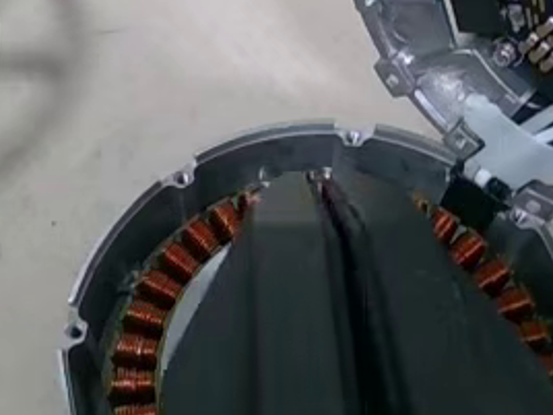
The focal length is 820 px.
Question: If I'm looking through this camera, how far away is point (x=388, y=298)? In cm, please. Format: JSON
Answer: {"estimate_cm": 7.2}

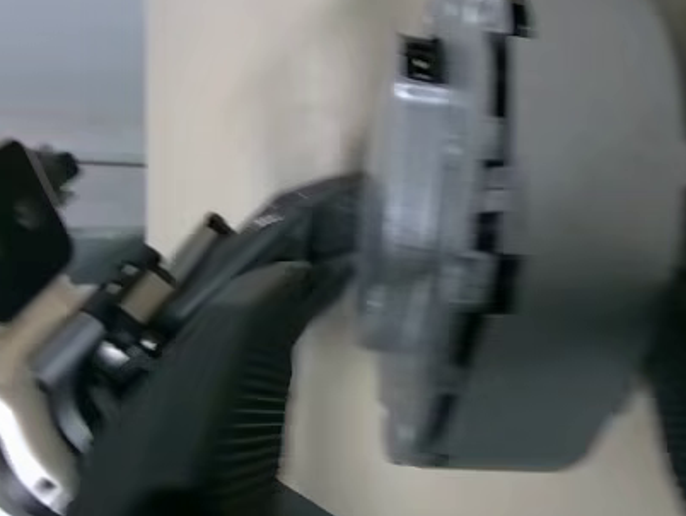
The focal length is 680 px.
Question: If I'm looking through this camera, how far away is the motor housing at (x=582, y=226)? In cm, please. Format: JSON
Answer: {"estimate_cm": 7.5}

